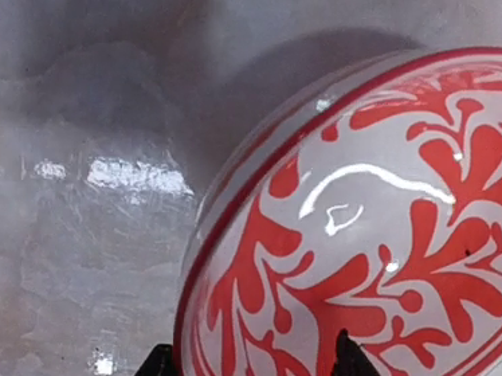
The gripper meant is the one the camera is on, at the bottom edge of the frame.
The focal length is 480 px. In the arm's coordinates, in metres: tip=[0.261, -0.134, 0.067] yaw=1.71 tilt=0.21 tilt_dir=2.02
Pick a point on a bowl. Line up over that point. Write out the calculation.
Bowl: at (404, 210)
Where the gripper would land: (237, 299)
Error right in the image ≈ 0.056 m
Error up in the image ≈ 0.005 m
Image right, in the arm's axes = (cos(yaw), sin(yaw)) = (cos(1.71), sin(1.71)) = (-0.139, 0.990)
Image up, in the arm's axes = (-sin(yaw), cos(yaw)) = (-0.990, -0.139)
Move = error right · image right + error up · image up = 0.056 · (-0.139, 0.990) + 0.005 · (-0.990, -0.139) = (-0.013, 0.055) m
Target = tip + move = (0.261, -0.134) + (-0.013, 0.055) = (0.248, -0.079) m
Distance to move = √((-0.013)² + 0.055²) = 0.057 m
Lined up before moving (within 0.02 m)? 0.057 ≥ 0.02, so no
